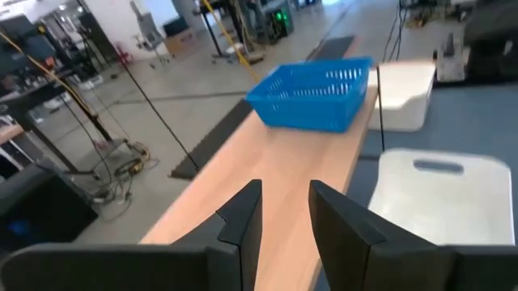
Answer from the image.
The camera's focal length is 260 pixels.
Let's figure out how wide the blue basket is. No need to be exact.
7 in

